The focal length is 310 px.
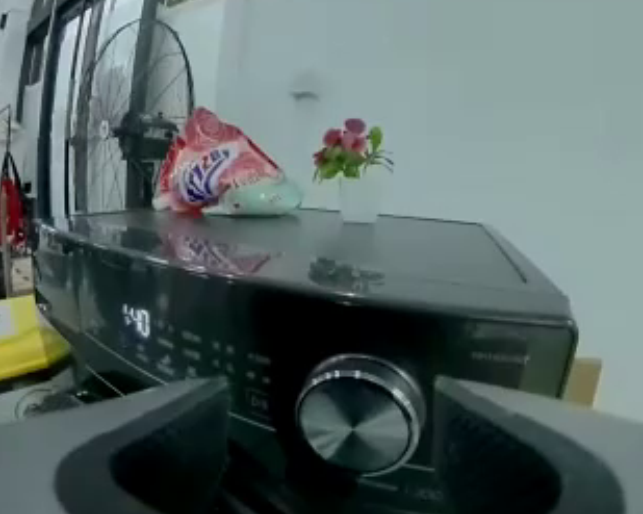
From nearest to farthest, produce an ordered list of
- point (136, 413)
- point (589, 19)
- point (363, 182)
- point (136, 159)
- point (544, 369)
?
point (136, 413), point (544, 369), point (363, 182), point (589, 19), point (136, 159)

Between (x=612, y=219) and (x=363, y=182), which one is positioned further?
(x=612, y=219)

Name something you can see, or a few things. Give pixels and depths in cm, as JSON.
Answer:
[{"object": "dial", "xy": [361, 417], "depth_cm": 14.6}]

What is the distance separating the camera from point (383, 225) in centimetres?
45.3

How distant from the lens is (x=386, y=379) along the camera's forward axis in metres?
0.145

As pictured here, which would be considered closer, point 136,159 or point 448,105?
point 448,105

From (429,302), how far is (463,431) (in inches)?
3.29

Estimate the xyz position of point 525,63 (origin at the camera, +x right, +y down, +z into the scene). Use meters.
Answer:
(0.558, -0.518, 0.672)

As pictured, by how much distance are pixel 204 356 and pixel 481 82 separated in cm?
92.1

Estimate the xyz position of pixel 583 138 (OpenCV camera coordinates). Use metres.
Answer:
(0.701, -0.304, 0.656)

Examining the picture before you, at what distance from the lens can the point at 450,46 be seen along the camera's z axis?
741mm

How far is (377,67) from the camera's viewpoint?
834 millimetres

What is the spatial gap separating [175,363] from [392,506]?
0.560 feet

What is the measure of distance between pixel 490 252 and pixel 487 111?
2.215ft

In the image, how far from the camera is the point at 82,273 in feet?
0.848

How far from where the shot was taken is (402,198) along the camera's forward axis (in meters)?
0.885

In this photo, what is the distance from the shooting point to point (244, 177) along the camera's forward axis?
463mm

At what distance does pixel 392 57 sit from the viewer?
81.0 centimetres
